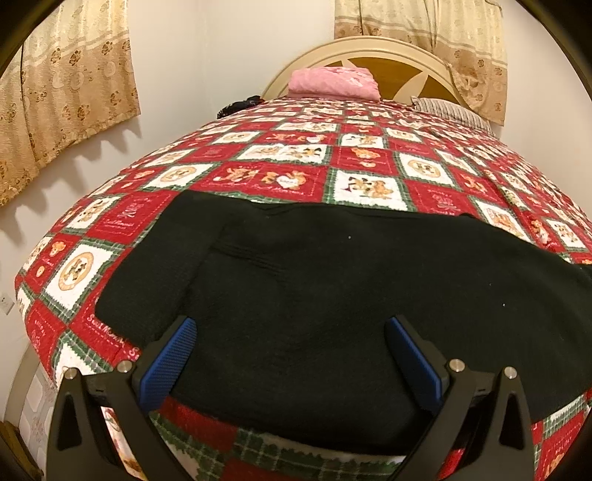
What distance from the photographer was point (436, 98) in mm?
1139

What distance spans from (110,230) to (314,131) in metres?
0.417

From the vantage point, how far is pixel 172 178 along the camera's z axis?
0.937ft

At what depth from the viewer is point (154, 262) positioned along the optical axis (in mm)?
132

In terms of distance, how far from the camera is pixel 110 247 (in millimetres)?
175

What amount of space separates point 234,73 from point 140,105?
873 mm

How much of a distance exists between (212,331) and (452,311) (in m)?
0.128

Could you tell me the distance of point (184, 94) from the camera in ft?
4.141

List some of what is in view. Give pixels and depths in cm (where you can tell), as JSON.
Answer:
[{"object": "headboard", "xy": [392, 66]}, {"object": "black pants", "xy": [333, 296], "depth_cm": 11.4}, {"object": "striped pillow", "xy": [451, 111], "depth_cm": 98.1}, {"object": "pink folded cloth", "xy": [333, 83], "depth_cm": 106.0}]

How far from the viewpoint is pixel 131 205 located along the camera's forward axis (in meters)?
0.235

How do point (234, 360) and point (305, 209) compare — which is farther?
point (305, 209)

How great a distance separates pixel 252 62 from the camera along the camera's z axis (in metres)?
1.327

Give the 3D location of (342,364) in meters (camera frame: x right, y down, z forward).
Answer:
(0.022, 0.049, 0.089)

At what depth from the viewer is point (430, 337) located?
0.301 ft

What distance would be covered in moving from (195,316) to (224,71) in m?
2.079

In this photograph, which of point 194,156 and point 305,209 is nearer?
point 305,209

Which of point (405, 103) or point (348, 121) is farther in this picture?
point (405, 103)

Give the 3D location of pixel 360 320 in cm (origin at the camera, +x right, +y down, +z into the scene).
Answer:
(3.4, 3.3, 10.3)
